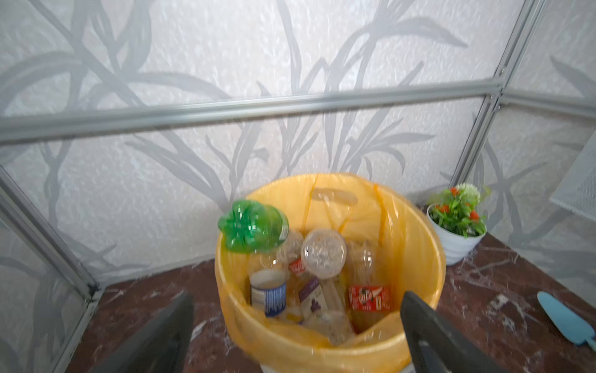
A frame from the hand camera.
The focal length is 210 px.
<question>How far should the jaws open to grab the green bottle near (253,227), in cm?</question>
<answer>~5.8 centimetres</answer>
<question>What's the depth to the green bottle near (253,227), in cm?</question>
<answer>~24.2 centimetres</answer>
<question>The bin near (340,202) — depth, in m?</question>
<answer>~0.388 metres</answer>
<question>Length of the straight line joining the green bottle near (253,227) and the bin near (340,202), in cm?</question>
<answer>~19.7 centimetres</answer>
